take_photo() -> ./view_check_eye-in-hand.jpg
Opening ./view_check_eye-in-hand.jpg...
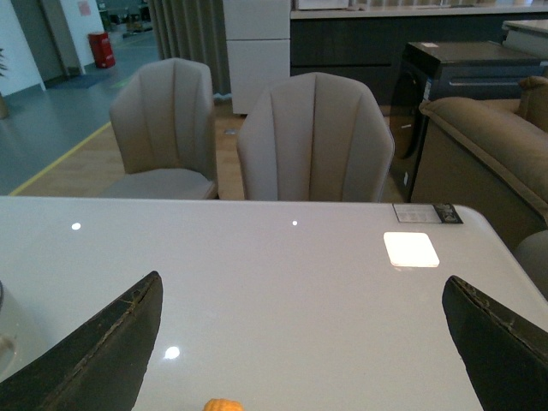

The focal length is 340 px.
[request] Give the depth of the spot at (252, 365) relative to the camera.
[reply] 46.5 cm.
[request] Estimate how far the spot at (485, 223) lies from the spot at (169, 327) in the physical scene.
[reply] 68.7 cm.
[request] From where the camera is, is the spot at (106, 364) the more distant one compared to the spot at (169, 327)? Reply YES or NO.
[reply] NO.
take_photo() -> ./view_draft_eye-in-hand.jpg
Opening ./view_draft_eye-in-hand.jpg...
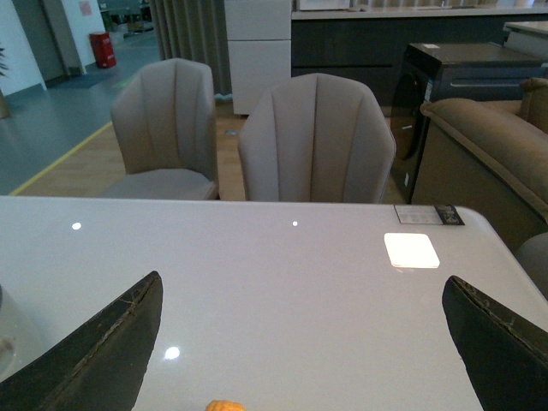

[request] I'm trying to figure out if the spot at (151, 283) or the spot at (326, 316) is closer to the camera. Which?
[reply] The spot at (151, 283).
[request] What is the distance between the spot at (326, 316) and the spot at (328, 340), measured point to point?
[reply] 4.4 cm.
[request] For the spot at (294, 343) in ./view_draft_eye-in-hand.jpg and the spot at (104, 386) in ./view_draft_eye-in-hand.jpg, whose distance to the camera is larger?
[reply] The spot at (294, 343) in ./view_draft_eye-in-hand.jpg.
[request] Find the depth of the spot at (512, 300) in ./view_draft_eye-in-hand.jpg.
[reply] 55.9 cm.
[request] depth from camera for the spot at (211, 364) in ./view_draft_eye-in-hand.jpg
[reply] 46.5 cm.
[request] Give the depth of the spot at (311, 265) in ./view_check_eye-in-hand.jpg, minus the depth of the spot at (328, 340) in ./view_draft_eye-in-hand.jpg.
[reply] 14.0 cm.
